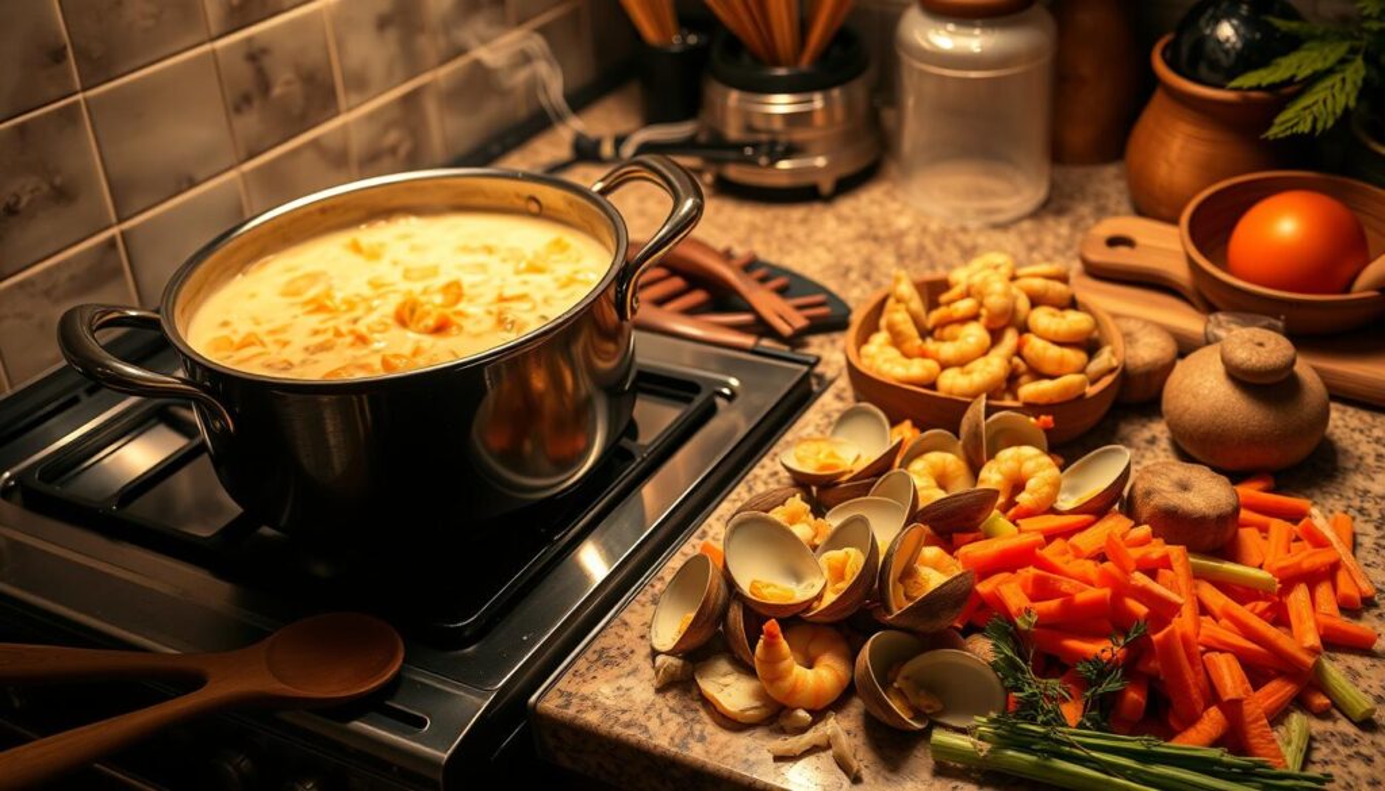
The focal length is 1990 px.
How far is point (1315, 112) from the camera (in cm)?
129.3
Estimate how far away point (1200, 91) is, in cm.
135.2
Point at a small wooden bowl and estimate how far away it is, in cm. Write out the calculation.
Pixel: (952, 404)
Edges: (847, 363), (1115, 394)
Size in pixels = √((1115 − 847)² + (394 − 363)²) = 270 px
Actual size ≈ 16.1 cm
Depth = focal length × actual size ÷ size in pixels = 1990 × 16.1 ÷ 270 = 118.7 cm
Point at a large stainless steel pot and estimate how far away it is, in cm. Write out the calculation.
Pixel: (418, 411)
Edges: (75, 368), (695, 223)
Size in pixels = √((695 − 75)² + (368 − 223)²) = 637 px
Actual size ≈ 33.4 cm
Depth = focal length × actual size ÷ size in pixels = 1990 × 33.4 ÷ 637 = 104.3 cm
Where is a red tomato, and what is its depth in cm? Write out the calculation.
Pixel: (1299, 244)
Edges: (1227, 244), (1366, 245)
Size in pixels = √((1366 − 1227)² + (245 − 244)²) = 139 px
Actual size ≈ 8.6 cm
Depth = focal length × actual size ÷ size in pixels = 1990 × 8.6 ÷ 139 = 123.1 cm
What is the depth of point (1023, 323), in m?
1.206
